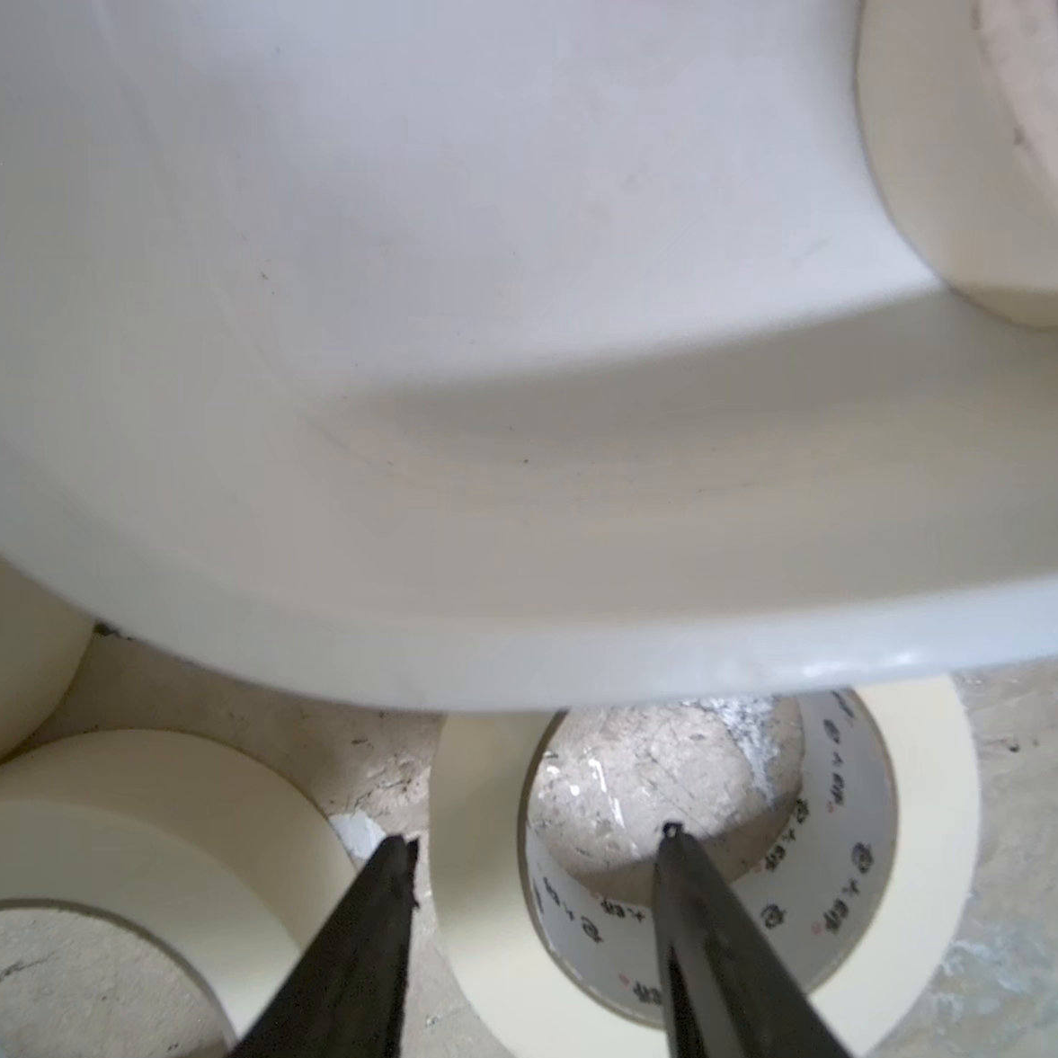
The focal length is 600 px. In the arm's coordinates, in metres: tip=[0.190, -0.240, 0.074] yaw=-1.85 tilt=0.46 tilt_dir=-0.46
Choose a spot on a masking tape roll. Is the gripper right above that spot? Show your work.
Masking tape roll: at (147, 829)
Where the gripper would land: (534, 790)
Gap right in the picture ≈ -0.074 m
Gap up in the picture ≈ -0.003 m
Picture right, in the arm's axes = (cos(yaw), sin(yaw)) = (cos(-1.85), sin(-1.85)) = (-0.276, -0.961)
Picture up, in the arm's axes = (-sin(yaw), cos(yaw)) = (0.961, -0.276)
Move = gap right * picture right + gap up * picture up = -0.074 * (-0.276, -0.961) + (-0.003) * (0.961, -0.276) = (0.018, 0.072) m
Target = tip + move = (0.190, -0.240) + (0.018, 0.072) = (0.208, -0.168) m
Length of the move = sqrt(0.018^2 + 0.072^2) = 0.074 m
Lined up (within 0.02 m)? 0.074 >= 0.02, so no
